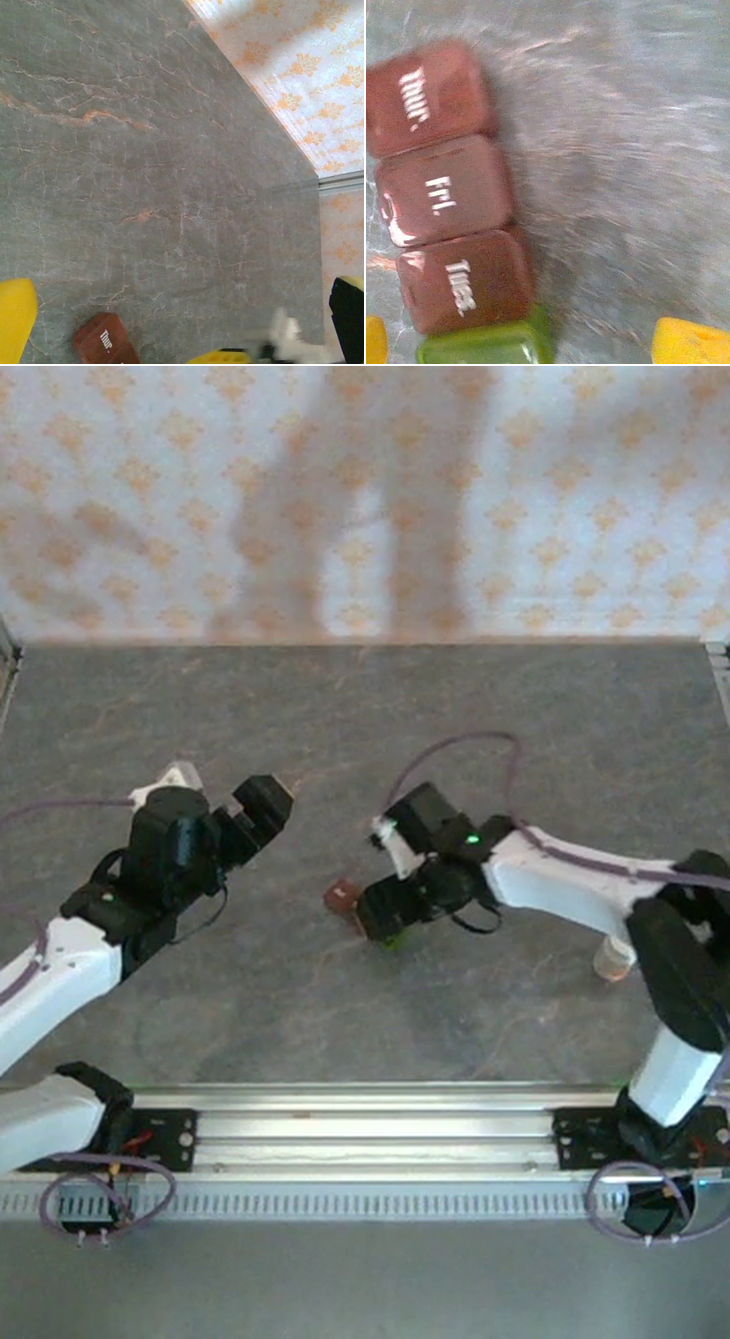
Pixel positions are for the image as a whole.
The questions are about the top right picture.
The in-plane displacement between the gripper axis and the containers at [450, 226] amounts to 21 mm to the left and 22 mm up.
The z-distance from the camera to the containers at [450, 226] is 102 mm.
